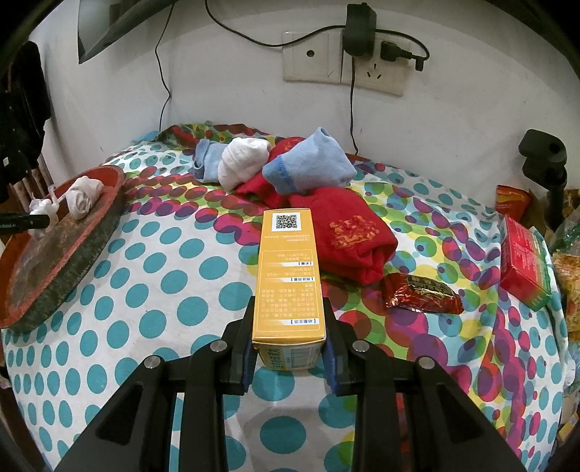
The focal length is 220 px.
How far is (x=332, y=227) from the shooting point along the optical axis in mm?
148

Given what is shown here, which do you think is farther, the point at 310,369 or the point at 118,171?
the point at 118,171

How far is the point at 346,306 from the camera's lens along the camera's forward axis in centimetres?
15.0

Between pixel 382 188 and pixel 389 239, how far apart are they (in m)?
0.13

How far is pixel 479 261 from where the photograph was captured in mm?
171

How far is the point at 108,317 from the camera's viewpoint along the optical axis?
134 millimetres

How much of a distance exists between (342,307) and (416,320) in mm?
58

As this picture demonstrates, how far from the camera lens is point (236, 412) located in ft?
0.32

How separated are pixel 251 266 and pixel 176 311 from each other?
69 mm

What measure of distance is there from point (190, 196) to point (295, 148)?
0.15 metres

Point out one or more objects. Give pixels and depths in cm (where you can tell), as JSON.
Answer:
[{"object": "dotted bedspread", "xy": [152, 291], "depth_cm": 15.6}, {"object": "dark red foil packet", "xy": [421, 294], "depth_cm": 13.4}, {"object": "red-green box", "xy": [526, 261]}, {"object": "long yellow box", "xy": [288, 276], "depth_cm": 10.3}]

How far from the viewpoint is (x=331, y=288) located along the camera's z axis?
0.526 feet

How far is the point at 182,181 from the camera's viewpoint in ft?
0.91

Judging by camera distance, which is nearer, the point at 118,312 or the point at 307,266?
the point at 307,266

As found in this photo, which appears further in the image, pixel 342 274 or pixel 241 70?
pixel 241 70

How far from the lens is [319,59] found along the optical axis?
0.717 feet

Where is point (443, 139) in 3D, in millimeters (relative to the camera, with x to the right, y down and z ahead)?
(215, -148, 229)

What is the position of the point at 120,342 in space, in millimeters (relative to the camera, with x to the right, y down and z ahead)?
(-129, 73, 121)
